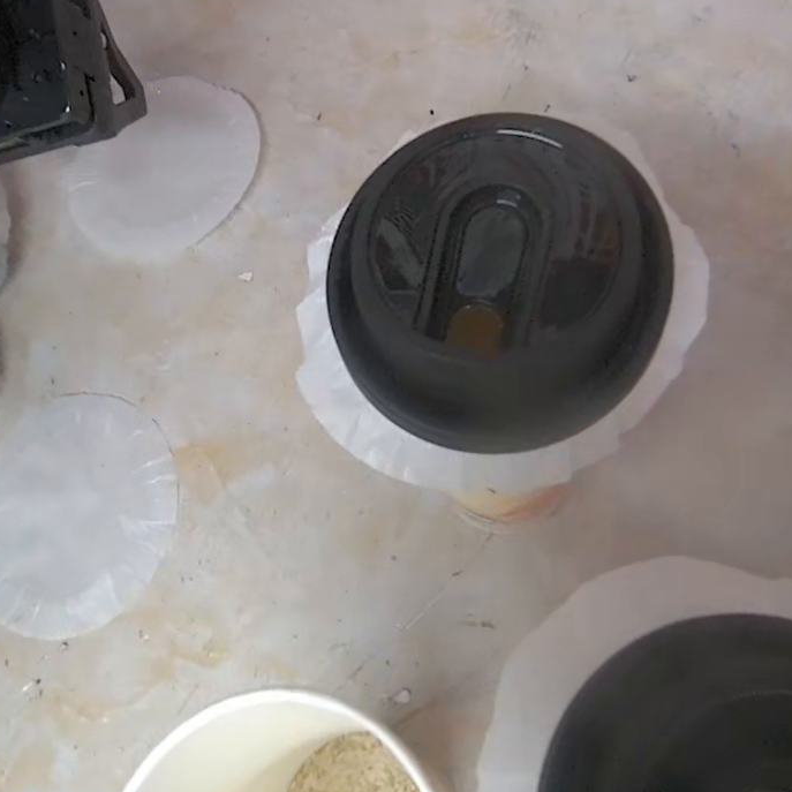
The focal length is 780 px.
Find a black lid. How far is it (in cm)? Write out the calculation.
Position in the image: (497, 281)
Edges: (327, 283), (671, 283)
Size in pixels = 671 − 327 = 344 px
Physical size ≈ 8.7 cm
Distance from the camera = focal length × physical size ÷ size in pixels = 780 × 8.7 ÷ 344 = 19.7 cm
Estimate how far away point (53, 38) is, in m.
0.311
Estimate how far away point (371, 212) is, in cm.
20.0
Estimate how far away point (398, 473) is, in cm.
20.6
